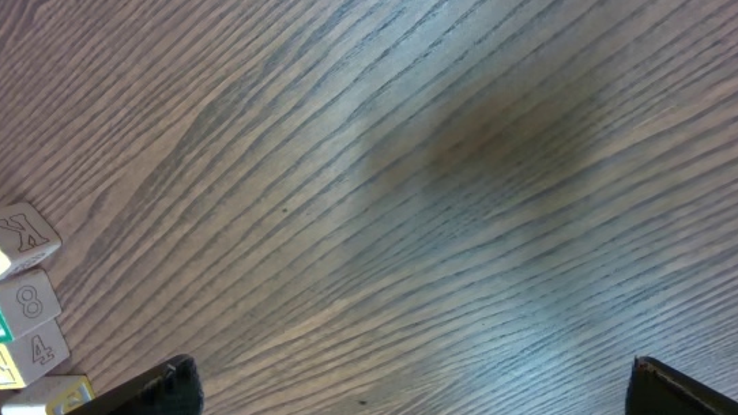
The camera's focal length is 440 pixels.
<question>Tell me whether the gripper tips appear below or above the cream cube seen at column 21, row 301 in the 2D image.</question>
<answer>Below.</answer>
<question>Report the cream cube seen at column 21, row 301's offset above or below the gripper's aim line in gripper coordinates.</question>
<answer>0.073 meters down.</answer>
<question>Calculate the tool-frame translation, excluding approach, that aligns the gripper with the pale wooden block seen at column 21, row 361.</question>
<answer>0.222 meters left / 0.105 meters down.</answer>
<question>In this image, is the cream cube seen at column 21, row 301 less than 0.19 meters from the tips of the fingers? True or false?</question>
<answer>False.</answer>
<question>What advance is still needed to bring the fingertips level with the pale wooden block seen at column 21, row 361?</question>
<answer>About 0.119 meters.</answer>
